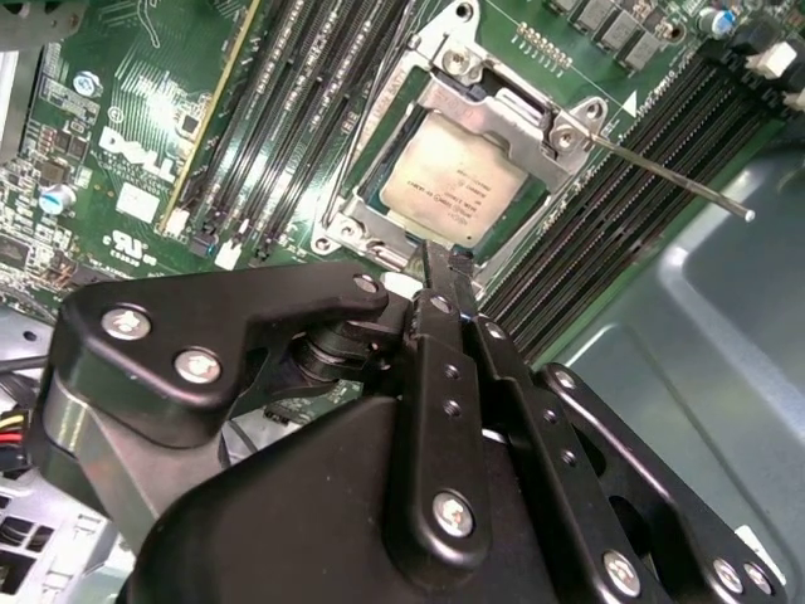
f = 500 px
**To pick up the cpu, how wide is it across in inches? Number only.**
1.7

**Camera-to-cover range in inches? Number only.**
6.4

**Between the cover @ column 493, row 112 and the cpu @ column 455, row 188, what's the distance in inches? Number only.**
1.1

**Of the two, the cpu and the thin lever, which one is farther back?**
cpu

